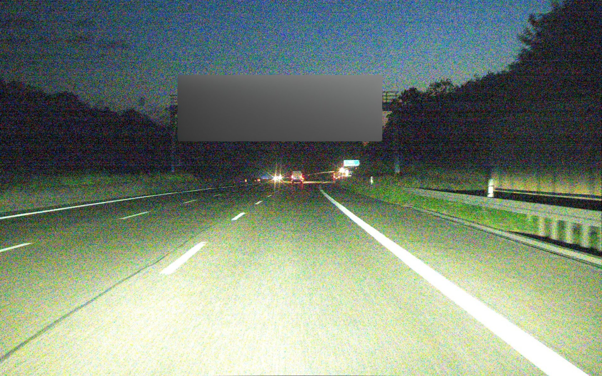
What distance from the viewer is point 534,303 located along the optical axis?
12667mm

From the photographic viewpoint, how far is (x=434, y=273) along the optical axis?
53.8ft

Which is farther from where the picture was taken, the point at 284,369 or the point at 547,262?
the point at 547,262

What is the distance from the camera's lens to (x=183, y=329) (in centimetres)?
1038

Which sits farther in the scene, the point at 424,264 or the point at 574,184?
the point at 574,184

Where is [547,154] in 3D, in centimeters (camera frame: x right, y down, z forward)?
(764, -89, 3302)

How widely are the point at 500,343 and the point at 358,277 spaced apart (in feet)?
20.0

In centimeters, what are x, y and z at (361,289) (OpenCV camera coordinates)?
(81, 137, 1396)

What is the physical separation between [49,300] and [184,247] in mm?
8822

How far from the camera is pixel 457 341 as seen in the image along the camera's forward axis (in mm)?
9801

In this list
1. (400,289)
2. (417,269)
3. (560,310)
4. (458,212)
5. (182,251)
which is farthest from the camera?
(458,212)

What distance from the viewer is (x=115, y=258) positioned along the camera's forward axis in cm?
1825

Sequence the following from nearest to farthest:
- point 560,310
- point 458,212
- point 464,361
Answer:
point 464,361
point 560,310
point 458,212

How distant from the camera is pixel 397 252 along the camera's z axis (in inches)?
802

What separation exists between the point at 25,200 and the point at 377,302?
28.9m

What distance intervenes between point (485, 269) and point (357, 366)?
915cm

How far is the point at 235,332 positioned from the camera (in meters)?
10.2

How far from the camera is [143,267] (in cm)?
1695

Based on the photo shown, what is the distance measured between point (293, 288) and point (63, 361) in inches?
233

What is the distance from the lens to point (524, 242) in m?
23.8

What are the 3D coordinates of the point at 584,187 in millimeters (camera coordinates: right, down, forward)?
(7599, 84, 28598)

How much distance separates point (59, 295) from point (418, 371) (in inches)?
242

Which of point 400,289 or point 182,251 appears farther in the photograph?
point 182,251
